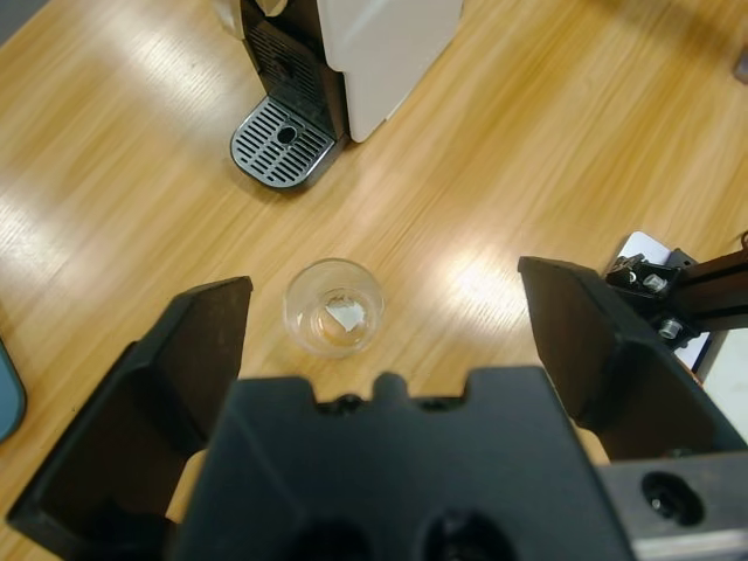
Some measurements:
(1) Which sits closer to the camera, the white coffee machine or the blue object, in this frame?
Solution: It's the white coffee machine.
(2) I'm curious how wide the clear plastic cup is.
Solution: About 9.2 cm.
